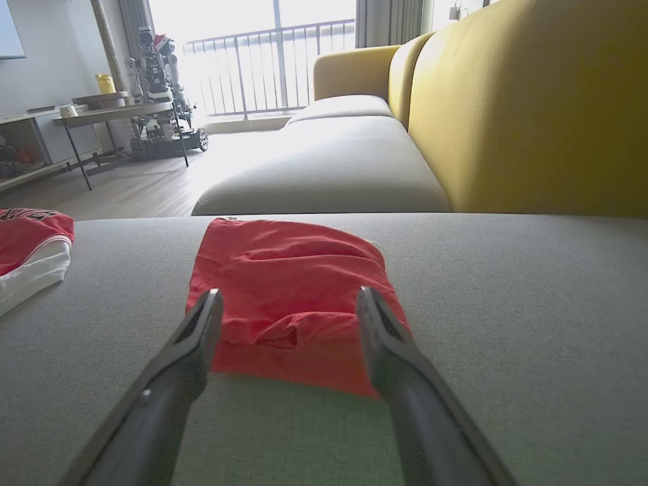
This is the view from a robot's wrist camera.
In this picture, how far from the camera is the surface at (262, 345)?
Close to 20.7 centimetres.
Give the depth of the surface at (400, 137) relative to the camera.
Depth: 114.3 centimetres.
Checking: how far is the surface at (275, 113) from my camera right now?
Depth: 407.2 centimetres.
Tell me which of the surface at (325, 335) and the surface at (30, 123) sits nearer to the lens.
The surface at (325, 335) is nearer.
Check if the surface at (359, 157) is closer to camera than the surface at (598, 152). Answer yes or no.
no
